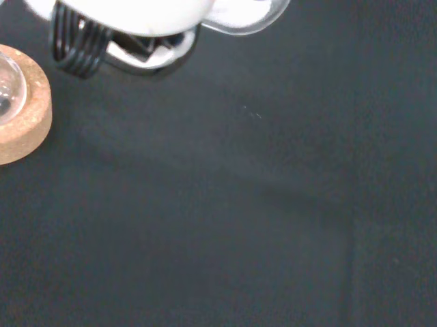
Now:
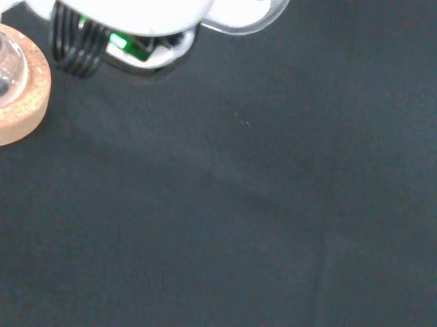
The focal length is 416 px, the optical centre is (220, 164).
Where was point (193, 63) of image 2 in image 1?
[195, 61]
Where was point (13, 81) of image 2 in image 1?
[13, 97]
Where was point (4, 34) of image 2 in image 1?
[1, 53]
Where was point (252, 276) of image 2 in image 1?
[277, 271]
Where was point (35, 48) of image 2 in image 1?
[33, 63]
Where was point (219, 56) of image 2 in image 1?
[221, 52]
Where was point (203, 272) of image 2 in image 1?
[224, 270]
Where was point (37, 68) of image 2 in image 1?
[36, 82]
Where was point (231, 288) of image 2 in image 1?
[256, 284]
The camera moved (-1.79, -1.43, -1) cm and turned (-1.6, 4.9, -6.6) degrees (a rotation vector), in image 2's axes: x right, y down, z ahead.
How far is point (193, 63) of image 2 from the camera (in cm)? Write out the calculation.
Match in image 1: (195, 61)
Lens distortion: small
With the camera's turn undone = (195, 61) rotated by (1.6, -4.9, 6.6) degrees = (172, 43)
Shift in x = 172 - 193 = -21 px
Pixels from centre = 172 - 220 = -48 px
Depth = (focal length * move right - pixels from centre * move ahead) / shift = (416 * (-1.79) - (-48) * (-1)) / (-21) = (-744.64 - 48) / (-21) = -792.64 / (-21) = 37.7 cm
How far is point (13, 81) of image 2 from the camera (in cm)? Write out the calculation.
Match in image 1: (13, 97)
Lens distortion: small
With the camera's turn undone = (13, 97) rotated by (1.6, -4.9, 6.6) degrees = (-24, 55)
Shift in x = -24 - 13 = -37 px
Pixels from centre = -24 - 220 = -244 px
Depth = (focal length * move right - pixels from centre * move ahead) / shift = (416 * (-1.79) - (-244) * (-1)) / (-37) = (-744.64 - 244) / (-37) = -988.64 / (-37) = 26.7 cm
